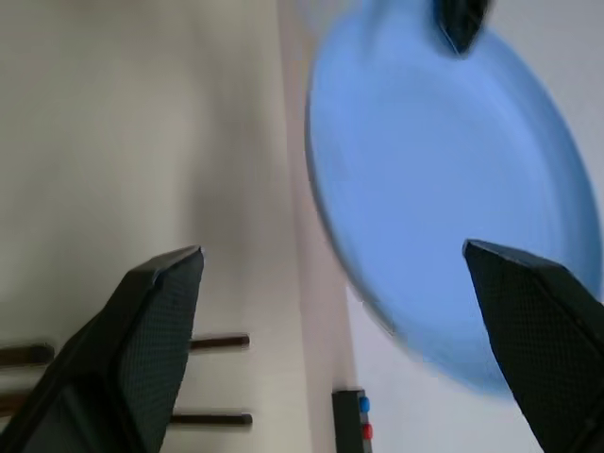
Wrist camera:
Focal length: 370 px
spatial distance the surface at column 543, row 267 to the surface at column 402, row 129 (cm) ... 13.5
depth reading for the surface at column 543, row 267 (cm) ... 7.4
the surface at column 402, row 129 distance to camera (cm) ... 19.5
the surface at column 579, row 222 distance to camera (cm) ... 22.4
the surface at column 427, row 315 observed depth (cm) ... 15.9
